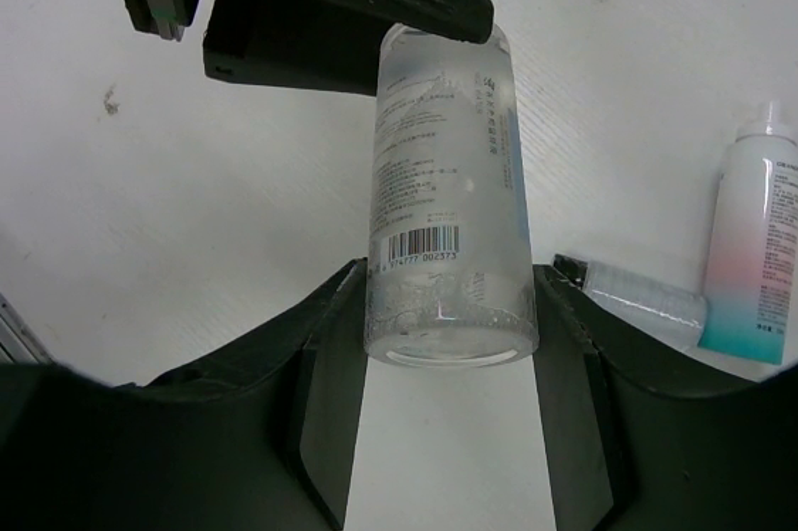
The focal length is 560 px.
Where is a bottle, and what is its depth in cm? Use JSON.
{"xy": [449, 291], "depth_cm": 11.6}
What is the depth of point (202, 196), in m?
0.374
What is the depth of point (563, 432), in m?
0.102
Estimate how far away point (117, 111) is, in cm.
39.0
